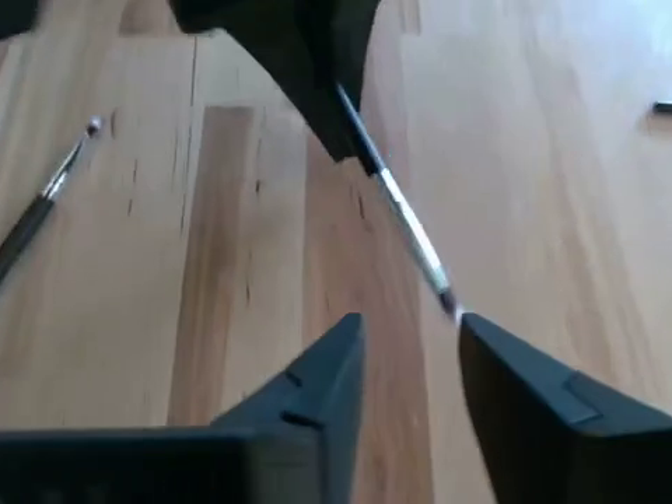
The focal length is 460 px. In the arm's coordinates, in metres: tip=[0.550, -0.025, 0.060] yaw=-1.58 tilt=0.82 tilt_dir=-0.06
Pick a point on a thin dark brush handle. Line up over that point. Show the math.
Thin dark brush handle: at (13, 245)
Where the gripper would land: (397, 375)
Error right in the image ≈ -0.141 m
Error up in the image ≈ 0.042 m
Image right, in the arm's axes = (cos(yaw), sin(yaw)) = (cos(-1.58), sin(-1.58)) = (-0.009, -1.000)
Image up, in the arm's axes = (-sin(yaw), cos(yaw)) = (1.000, -0.009)
Move = error right × image right + error up × image up = -0.141 × (-0.009, -1.000) + 0.042 × (1.000, -0.009) = (0.043, 0.141) m
Goal = tip + move = (0.550, -0.025) + (0.043, 0.141) = (0.593, 0.116) m
Distance to move = √(0.043² + 0.141²) = 0.147 m
Already lined up (within 0.02 m)? 0.147 ≥ 0.02, so no
